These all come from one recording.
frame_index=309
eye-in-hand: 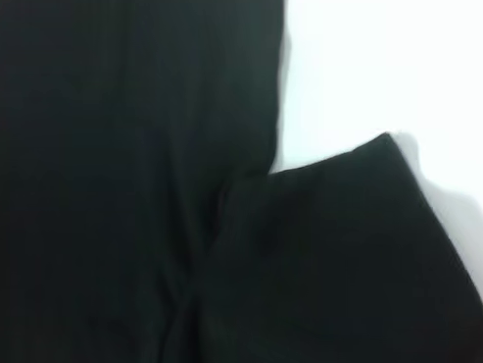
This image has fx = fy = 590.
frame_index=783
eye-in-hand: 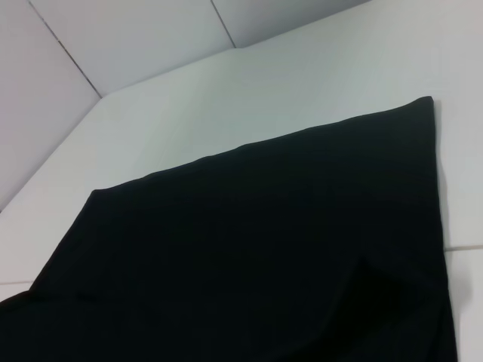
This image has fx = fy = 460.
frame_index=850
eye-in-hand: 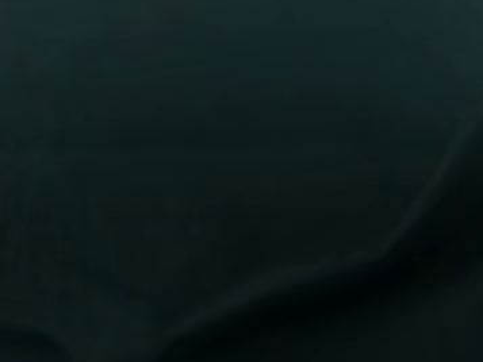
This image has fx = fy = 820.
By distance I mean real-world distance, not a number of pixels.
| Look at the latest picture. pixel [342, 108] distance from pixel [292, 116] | 2.1 centimeters |
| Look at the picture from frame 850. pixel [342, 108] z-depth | 32.8 centimeters |
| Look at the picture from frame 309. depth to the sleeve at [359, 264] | 25.5 centimeters |
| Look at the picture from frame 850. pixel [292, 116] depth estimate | 33.4 centimeters |
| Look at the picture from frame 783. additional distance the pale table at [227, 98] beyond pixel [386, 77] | 18.7 centimeters |
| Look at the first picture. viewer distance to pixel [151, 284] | 29.9 centimeters |
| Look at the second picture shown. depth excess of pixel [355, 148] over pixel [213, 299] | 7.0 centimeters |
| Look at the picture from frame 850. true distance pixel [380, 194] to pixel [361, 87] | 6.0 centimeters |
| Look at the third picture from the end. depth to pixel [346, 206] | 26.8 centimeters |
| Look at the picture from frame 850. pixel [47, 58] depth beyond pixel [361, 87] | 7.8 centimeters |
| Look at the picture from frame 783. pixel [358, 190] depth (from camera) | 45.2 centimeters |
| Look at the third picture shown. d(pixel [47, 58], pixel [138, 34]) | 4.7 centimeters |
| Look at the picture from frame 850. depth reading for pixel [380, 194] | 29.2 centimeters |
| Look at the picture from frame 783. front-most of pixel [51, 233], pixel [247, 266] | Pixel [247, 266] |
